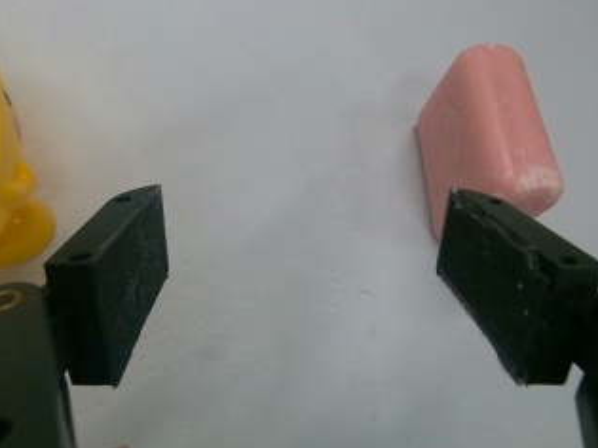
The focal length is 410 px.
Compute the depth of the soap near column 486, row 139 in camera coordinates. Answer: Looking through the camera, the soap near column 486, row 139 is about 15.9 centimetres away.
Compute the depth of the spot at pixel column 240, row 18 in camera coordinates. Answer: Looking through the camera, the spot at pixel column 240, row 18 is about 23.8 centimetres away.
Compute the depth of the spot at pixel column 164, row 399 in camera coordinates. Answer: Looking through the camera, the spot at pixel column 164, row 399 is about 14.5 centimetres away.
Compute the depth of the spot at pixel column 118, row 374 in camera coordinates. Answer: Looking through the camera, the spot at pixel column 118, row 374 is about 7.8 centimetres away.
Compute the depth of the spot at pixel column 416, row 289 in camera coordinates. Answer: Looking through the camera, the spot at pixel column 416, row 289 is about 18.0 centimetres away.
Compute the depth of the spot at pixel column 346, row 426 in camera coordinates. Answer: Looking through the camera, the spot at pixel column 346, row 426 is about 15.2 centimetres away.
